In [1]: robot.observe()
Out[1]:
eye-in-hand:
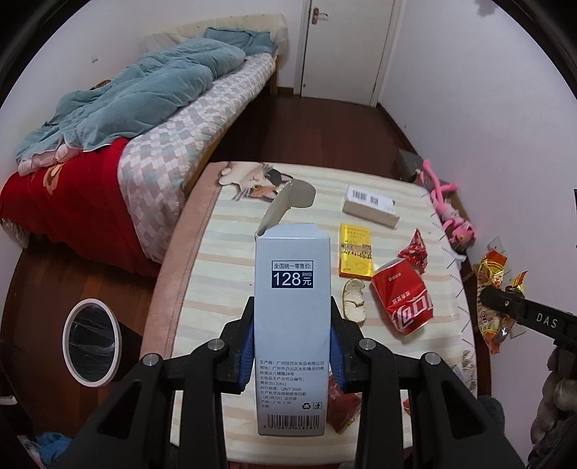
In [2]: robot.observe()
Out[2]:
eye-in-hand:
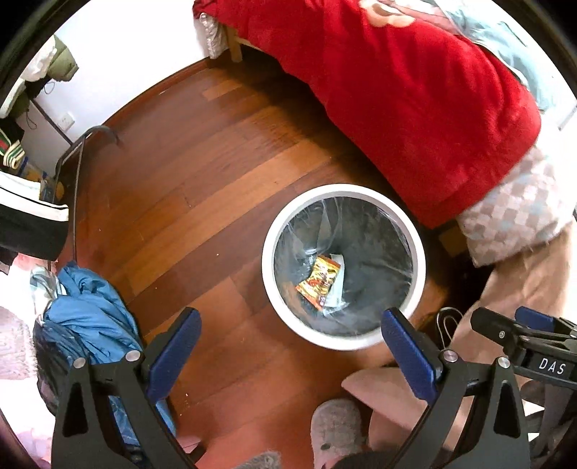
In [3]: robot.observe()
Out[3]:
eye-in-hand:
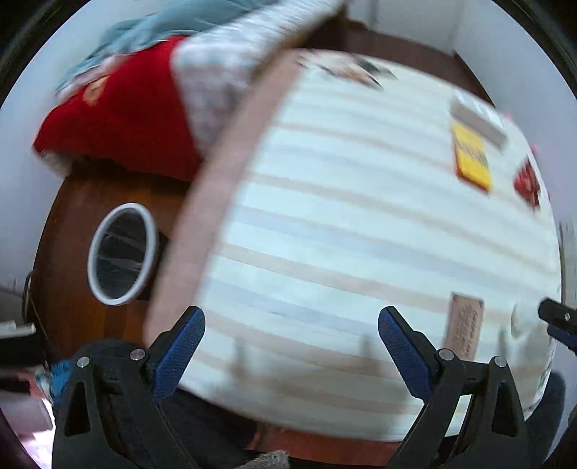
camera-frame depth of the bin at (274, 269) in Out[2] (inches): 12.1
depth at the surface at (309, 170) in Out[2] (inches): 25.8
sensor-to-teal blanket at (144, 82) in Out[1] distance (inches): 17.9
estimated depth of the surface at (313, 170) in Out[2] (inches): 25.8
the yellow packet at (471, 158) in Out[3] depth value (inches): 7.9
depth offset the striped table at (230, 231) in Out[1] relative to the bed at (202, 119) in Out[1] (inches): -6.9
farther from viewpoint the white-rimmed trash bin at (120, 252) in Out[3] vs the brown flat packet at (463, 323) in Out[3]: white-rimmed trash bin
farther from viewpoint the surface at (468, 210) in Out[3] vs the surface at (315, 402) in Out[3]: surface at (468, 210) in Out[3]
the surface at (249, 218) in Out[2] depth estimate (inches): 24.0
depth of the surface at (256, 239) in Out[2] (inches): 23.3
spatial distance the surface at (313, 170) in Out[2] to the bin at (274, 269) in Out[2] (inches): 17.6
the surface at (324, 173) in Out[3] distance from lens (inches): 8.6
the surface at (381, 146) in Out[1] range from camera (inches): 57.1
